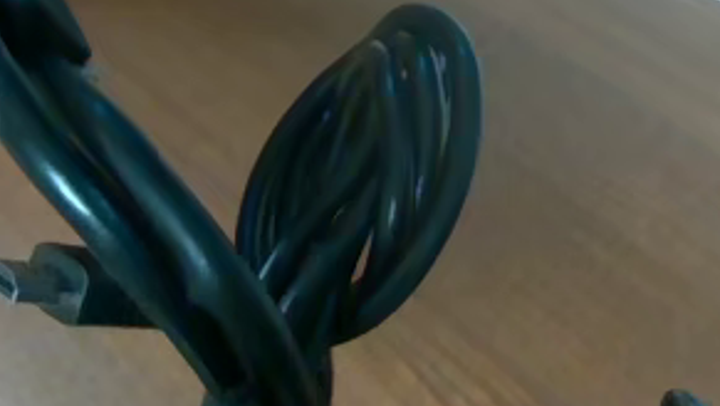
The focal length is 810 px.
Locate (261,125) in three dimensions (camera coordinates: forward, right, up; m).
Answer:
(0.586, -0.068, 0.057)

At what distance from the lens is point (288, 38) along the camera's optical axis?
25.23 inches

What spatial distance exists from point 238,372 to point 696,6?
0.641 metres

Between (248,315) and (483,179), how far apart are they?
459 mm

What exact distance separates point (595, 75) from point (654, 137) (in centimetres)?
7.3

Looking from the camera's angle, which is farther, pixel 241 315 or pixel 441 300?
pixel 441 300

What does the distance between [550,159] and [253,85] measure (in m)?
0.227

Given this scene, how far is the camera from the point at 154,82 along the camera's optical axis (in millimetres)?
618

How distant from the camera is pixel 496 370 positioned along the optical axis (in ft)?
1.509

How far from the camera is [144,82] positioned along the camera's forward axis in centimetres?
61.9

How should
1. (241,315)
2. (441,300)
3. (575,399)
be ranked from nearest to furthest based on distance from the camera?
(241,315) < (575,399) < (441,300)

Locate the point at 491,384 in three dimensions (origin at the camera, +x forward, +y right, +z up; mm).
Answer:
(455, 75, -102)

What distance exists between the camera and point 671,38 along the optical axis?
0.614 m

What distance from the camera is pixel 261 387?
9.6 centimetres

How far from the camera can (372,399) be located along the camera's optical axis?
457 millimetres

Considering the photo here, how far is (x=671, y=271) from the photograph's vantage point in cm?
48.9

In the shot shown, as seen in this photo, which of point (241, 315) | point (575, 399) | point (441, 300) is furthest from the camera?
point (441, 300)

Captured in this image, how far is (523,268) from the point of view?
499mm

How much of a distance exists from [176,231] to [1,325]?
44.9 centimetres

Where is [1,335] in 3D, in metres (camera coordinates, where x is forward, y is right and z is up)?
(0.501, -0.204, -0.075)

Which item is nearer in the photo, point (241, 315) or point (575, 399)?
point (241, 315)
